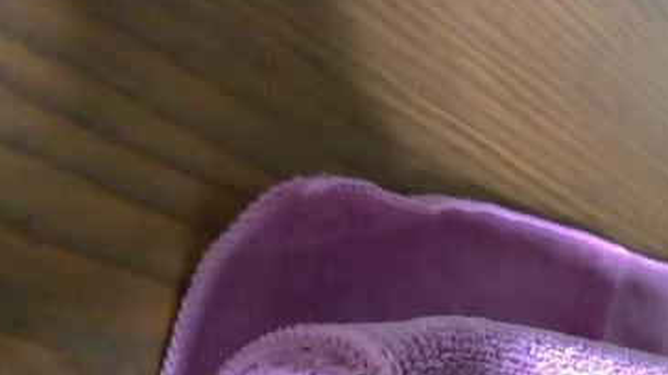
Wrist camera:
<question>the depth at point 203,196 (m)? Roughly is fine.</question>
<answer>0.15 meters.</answer>
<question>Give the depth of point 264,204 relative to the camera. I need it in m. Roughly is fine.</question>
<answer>0.15 meters.</answer>
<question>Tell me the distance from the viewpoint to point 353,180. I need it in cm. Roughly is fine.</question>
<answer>17 centimeters.</answer>
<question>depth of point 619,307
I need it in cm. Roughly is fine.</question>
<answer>25 centimeters.</answer>
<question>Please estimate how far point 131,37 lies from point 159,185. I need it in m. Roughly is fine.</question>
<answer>0.03 meters.</answer>
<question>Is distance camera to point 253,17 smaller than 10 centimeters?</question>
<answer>Nope.</answer>
